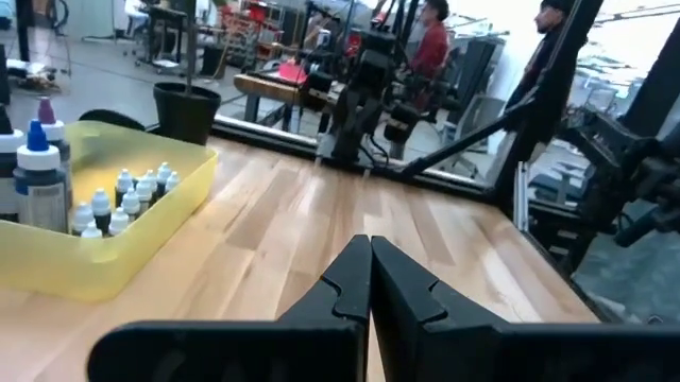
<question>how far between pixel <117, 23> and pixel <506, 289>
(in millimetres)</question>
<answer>Roughly 4703 mm.</answer>
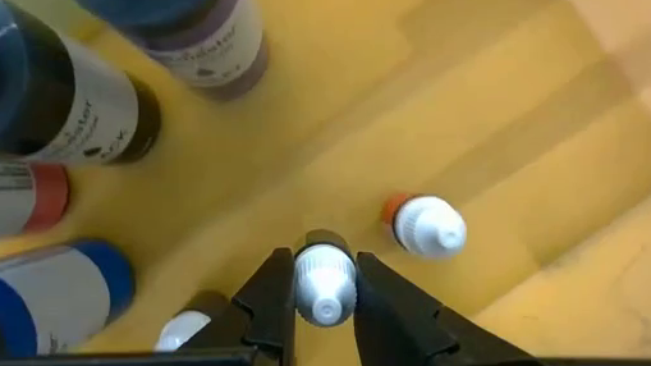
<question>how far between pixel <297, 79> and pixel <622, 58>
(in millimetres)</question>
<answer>Roughly 117 mm.</answer>
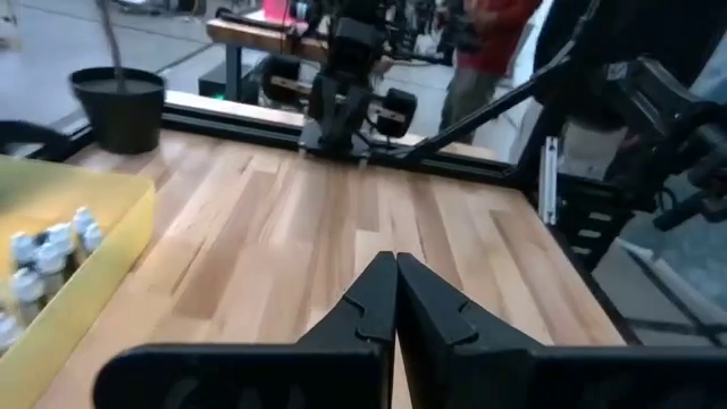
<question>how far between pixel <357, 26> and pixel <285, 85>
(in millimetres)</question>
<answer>Roughly 114 mm.</answer>
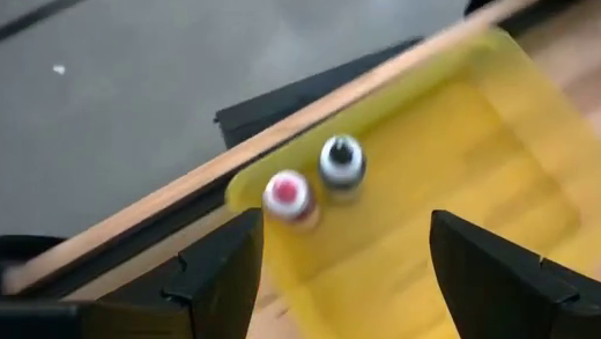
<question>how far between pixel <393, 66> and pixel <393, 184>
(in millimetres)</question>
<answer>Roughly 115 mm.</answer>
